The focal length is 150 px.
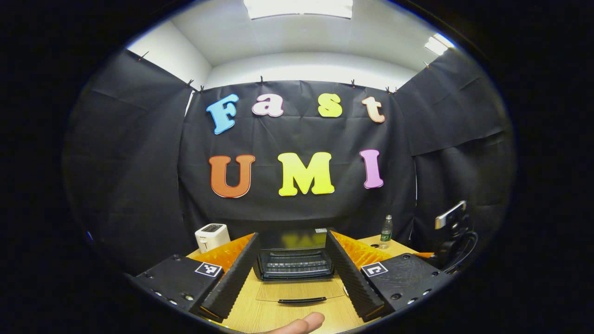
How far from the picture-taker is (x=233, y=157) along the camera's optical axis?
0.88 metres

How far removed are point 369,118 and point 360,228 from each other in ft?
2.83

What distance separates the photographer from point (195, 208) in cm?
79.4

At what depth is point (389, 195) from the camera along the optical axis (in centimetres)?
84.1

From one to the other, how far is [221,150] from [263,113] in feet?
1.36

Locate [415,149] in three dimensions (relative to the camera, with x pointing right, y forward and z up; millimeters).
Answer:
(879, 817, 174)

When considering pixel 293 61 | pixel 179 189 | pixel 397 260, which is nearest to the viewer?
pixel 397 260

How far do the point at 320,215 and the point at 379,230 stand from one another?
17.87 inches

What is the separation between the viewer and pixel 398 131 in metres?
0.87

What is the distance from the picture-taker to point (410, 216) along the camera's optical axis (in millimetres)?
778

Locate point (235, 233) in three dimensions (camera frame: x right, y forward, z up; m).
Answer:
(-0.358, 0.768, -0.435)

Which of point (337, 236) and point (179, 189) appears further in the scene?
point (179, 189)

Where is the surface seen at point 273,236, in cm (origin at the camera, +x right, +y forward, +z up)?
(-8.6, 51.5, -29.3)

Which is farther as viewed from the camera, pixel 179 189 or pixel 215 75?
pixel 215 75

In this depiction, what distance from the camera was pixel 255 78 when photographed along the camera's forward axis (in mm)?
1117

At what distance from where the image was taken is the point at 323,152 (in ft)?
3.03

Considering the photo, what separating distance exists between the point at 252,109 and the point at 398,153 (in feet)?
3.59

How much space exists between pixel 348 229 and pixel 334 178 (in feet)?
1.27

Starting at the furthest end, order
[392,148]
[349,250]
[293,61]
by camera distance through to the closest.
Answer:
[293,61] > [392,148] > [349,250]

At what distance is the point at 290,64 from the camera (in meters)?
1.13

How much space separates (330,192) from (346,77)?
1.12 m

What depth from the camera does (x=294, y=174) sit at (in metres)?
0.88

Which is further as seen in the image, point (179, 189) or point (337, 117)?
point (337, 117)
